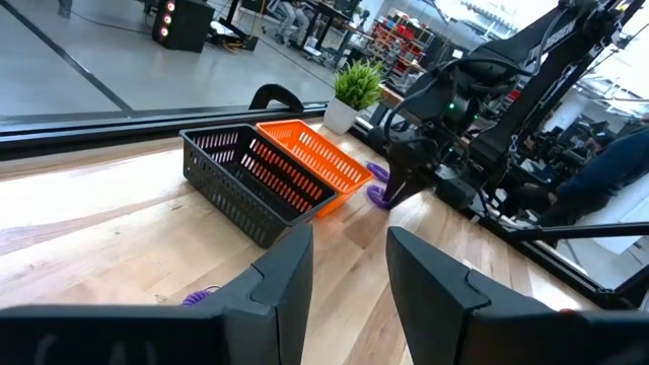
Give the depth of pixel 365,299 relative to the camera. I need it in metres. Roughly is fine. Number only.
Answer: 0.35
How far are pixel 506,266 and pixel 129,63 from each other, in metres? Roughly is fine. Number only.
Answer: 2.74
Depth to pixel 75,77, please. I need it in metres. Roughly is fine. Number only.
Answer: 1.93
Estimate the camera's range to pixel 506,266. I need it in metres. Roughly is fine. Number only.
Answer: 0.59
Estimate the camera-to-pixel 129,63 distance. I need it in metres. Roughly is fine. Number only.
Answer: 2.39
